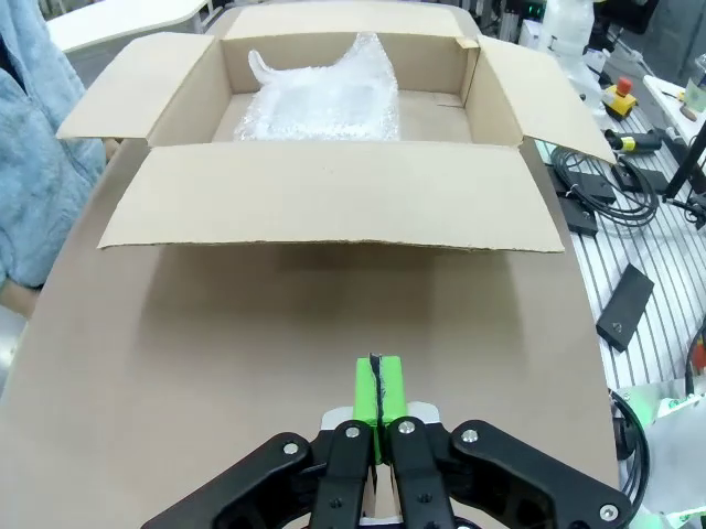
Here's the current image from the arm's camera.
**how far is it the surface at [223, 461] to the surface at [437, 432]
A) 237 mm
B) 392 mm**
A)

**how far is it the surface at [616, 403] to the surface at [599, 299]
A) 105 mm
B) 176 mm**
B)

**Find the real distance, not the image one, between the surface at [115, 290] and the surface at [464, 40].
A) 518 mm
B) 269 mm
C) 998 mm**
A)

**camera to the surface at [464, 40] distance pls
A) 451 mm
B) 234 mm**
A)

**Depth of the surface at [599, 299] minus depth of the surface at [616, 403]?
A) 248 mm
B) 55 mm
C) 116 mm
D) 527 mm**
C)

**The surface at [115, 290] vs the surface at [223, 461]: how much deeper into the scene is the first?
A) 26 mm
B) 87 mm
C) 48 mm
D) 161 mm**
B)

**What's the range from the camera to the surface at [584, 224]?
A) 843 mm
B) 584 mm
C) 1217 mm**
B)

